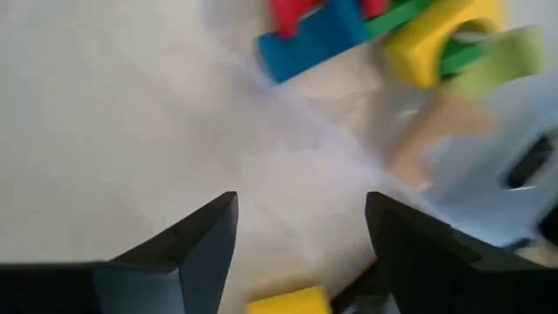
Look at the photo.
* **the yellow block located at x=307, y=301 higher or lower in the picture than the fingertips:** lower
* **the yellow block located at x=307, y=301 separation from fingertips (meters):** 0.15
